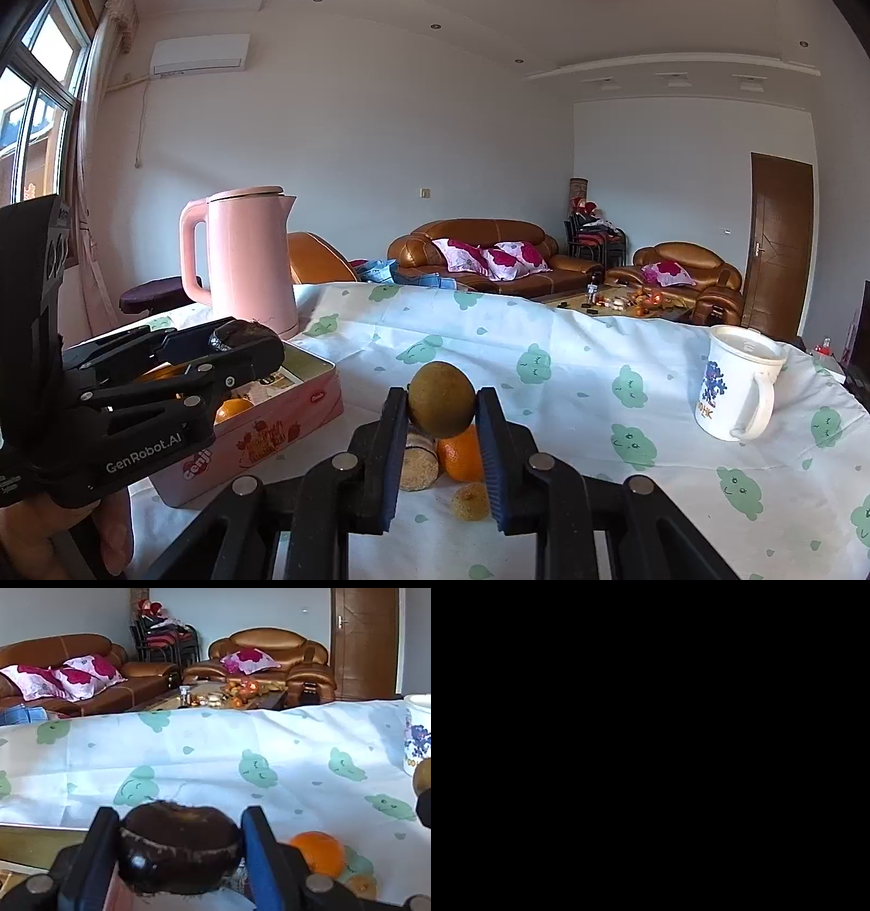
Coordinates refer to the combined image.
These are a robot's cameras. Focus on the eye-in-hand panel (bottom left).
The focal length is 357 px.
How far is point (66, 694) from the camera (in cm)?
251.6
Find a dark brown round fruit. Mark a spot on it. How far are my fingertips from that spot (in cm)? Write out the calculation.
Where the fingertips would meet: at (179, 818), depth ≈ 13.1 cm
Dark brown round fruit: at (181, 849), depth ≈ 9.7 cm
Ahead = object depth - fingertip depth = 9.7 - 13.1 = -3.4 cm
Right of the fingertips ≈ 0.1 cm
Down from the fingertips ≈ 0.0 cm
Straight-line distance = √(ahead² + right² + down²) = √((-3.4)² + 0.1² + 0.0²) = 3.4 cm
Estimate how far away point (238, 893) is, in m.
0.228
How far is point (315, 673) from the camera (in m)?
3.267
